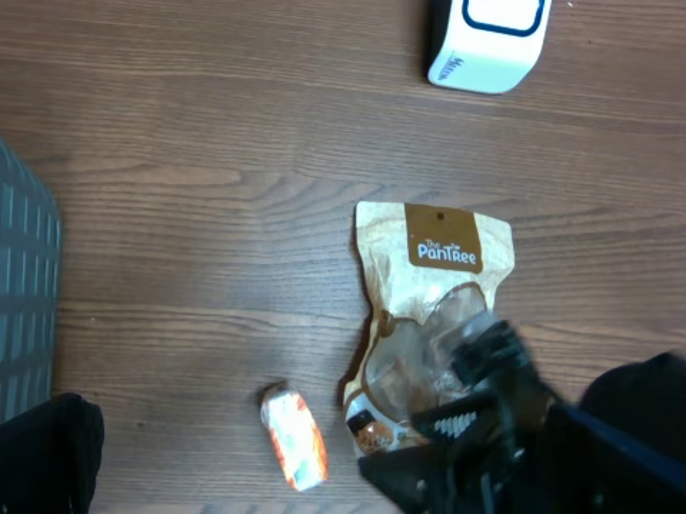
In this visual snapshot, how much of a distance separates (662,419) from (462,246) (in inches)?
9.38

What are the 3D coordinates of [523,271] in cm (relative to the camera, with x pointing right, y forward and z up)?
(17.3, 45.7, -1.4)

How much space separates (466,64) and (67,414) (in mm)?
425

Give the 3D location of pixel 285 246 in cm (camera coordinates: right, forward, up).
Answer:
(-5.2, 41.1, 1.0)

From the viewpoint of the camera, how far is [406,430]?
0.384 metres

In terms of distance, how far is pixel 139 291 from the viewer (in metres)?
0.381

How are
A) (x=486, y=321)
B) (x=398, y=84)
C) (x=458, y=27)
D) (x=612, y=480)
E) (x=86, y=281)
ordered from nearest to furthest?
(x=612, y=480) < (x=486, y=321) < (x=86, y=281) < (x=458, y=27) < (x=398, y=84)

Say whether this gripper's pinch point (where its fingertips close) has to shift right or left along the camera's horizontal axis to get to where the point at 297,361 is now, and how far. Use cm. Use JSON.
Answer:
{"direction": "left", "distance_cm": 3.3}

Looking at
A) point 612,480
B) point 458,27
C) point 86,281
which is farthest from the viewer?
point 458,27

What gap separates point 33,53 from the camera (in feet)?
1.258

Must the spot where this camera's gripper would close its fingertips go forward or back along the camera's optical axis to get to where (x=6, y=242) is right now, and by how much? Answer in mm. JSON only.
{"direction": "forward", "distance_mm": 142}

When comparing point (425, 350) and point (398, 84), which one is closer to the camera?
point (425, 350)

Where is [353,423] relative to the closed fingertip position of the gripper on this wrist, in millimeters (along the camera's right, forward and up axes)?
(15, 293, -105)

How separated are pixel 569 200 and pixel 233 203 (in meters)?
0.330

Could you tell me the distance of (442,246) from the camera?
40.9cm

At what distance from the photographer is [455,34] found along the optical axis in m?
0.399

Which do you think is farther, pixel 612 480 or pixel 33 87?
pixel 33 87

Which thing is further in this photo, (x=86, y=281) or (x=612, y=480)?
(x=86, y=281)

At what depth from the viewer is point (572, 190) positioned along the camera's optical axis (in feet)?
1.568

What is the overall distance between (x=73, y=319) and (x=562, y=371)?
44.3 cm

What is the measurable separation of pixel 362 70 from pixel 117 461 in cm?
40.7

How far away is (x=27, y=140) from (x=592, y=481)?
44.8 cm

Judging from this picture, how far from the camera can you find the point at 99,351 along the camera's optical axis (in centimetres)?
37.0

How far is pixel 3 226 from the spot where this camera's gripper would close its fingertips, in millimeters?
226

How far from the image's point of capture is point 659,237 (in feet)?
1.619

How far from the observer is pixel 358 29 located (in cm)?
44.8

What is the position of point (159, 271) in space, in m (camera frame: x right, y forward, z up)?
(-0.156, 0.386, -0.013)
